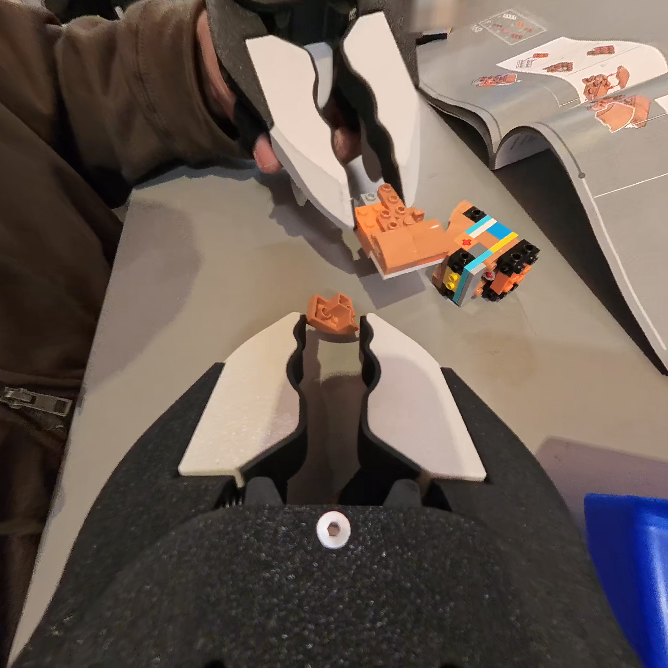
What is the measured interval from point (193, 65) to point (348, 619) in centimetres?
29.0

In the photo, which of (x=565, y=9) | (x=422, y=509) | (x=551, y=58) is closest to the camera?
(x=422, y=509)

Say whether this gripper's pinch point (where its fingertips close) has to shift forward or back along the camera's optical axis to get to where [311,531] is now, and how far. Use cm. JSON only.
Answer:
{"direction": "back", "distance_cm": 9.5}

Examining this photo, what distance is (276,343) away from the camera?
0.104 metres

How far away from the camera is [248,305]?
0.649ft

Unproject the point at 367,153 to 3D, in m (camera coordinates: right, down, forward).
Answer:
(0.021, -0.115, 0.178)

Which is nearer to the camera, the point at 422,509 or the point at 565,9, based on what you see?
the point at 422,509

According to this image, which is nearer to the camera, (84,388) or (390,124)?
(390,124)

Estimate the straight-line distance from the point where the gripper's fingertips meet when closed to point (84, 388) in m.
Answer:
0.187

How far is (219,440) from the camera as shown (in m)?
0.069

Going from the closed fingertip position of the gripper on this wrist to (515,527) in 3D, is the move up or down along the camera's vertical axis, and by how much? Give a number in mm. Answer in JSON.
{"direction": "down", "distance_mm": 46}

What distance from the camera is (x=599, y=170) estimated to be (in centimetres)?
14.6

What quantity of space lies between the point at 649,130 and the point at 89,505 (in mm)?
368

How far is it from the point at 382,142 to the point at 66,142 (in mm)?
280

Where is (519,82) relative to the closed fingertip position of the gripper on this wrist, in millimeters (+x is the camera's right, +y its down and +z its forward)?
(139, -180, 65)

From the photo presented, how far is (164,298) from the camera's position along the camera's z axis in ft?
0.707

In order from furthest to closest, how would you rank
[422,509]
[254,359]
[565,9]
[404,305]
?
1. [565,9]
2. [404,305]
3. [254,359]
4. [422,509]

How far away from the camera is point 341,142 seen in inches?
7.04

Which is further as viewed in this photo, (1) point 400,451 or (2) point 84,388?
(2) point 84,388

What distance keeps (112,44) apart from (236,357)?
279 millimetres

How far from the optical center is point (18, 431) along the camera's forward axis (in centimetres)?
16.1

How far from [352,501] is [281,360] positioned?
88 mm

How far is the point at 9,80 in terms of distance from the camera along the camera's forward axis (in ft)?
0.653

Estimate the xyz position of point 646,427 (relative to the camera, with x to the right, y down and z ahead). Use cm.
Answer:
(14.1, 4.2, 12.6)

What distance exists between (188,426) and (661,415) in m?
0.194

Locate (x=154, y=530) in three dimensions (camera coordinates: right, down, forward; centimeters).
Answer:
(-3.4, 3.7, 5.3)

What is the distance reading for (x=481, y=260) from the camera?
13.9 centimetres
